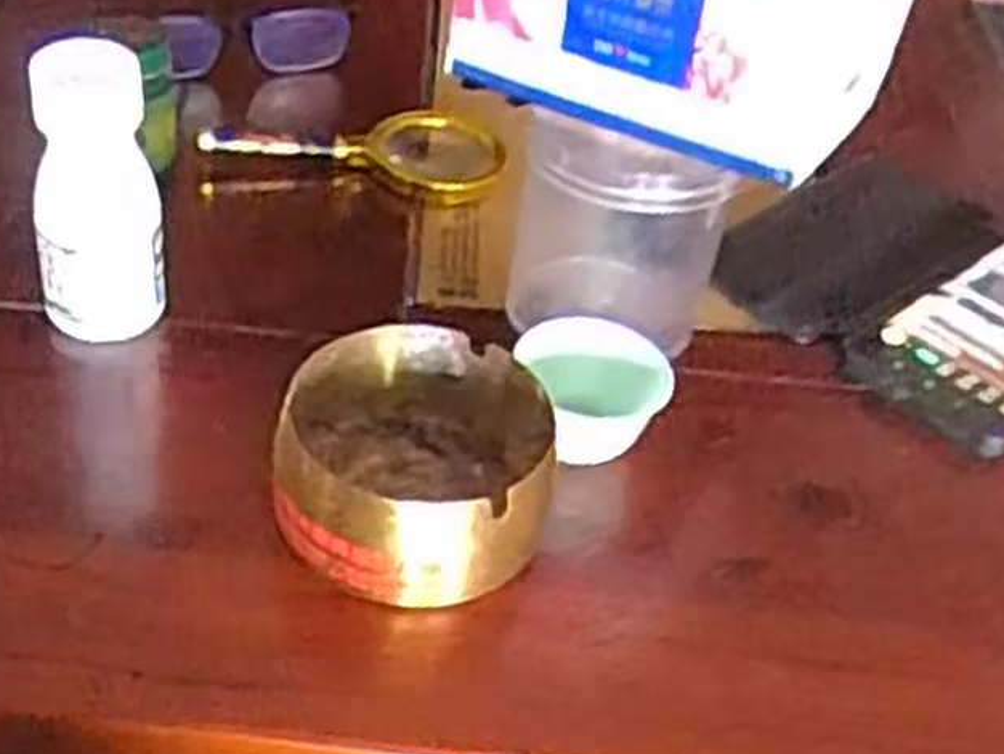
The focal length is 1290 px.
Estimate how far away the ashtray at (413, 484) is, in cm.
46.0
